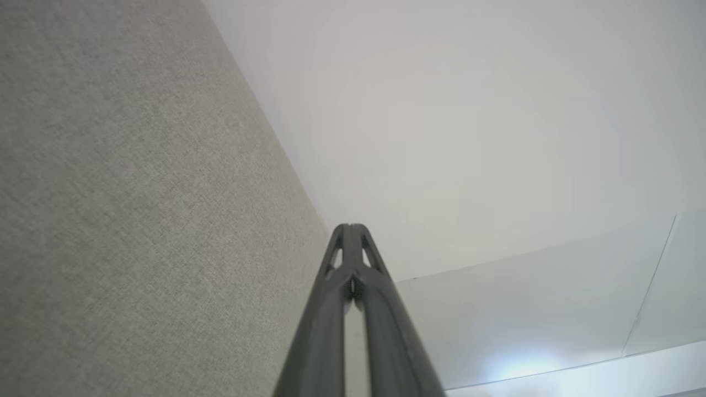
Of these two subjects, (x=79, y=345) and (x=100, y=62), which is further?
(x=100, y=62)

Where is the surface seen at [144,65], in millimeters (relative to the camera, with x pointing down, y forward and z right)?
(-97, 206, -162)

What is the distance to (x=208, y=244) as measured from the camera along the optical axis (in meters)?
0.21

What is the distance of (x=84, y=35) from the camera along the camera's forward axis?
0.545ft

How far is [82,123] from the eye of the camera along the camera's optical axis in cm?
15.0

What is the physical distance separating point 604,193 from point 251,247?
721 mm

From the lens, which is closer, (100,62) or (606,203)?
(100,62)

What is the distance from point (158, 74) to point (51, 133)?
0.11 meters

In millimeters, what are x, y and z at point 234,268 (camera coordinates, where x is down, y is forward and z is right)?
(67, 230, -100)

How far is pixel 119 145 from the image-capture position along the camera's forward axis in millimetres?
168

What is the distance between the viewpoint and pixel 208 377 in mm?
182

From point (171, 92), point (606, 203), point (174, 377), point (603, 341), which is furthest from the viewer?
point (603, 341)

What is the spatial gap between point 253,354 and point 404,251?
590 mm

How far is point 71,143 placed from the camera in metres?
0.14

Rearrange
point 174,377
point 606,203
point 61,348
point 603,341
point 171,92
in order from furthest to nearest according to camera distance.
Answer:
point 603,341, point 606,203, point 171,92, point 174,377, point 61,348

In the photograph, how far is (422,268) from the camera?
797 millimetres

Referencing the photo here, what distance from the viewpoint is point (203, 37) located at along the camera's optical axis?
305mm

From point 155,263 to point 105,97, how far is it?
0.367 feet

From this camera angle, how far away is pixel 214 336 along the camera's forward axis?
194 millimetres

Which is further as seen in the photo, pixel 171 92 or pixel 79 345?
pixel 171 92

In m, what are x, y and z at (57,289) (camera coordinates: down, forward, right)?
(0.047, 0.120, -0.139)
